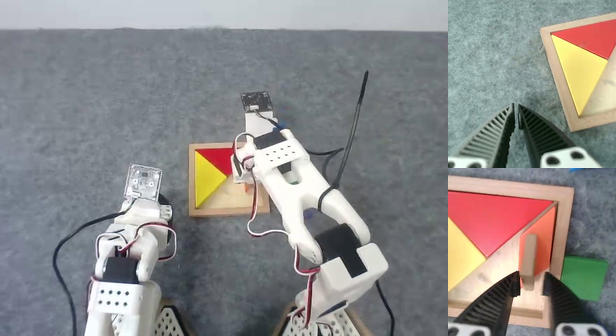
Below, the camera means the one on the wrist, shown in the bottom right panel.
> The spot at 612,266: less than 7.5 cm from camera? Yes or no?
no
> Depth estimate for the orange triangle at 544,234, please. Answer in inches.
4.8 in
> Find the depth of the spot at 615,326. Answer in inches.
6.0 in
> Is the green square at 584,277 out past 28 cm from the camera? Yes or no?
no
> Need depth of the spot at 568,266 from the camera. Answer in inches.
5.1 in
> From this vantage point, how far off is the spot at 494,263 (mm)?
140 mm
